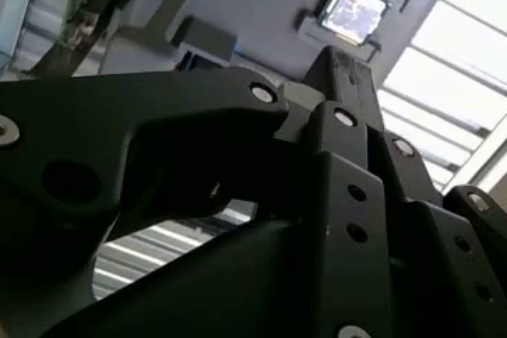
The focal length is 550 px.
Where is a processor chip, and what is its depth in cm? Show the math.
Position in the image: (354, 11)
Opposite edges: (330, 1), (378, 27)
Apparent size = √((378 - 330)² + (27 - 1)²) = 55 px
Physical size ≈ 3.6 cm
Depth = focal length × physical size / apparent size = 550 × 3.6 / 55 = 36.0 cm
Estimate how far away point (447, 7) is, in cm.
37.3
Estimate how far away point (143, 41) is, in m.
0.237
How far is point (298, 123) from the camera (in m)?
0.117
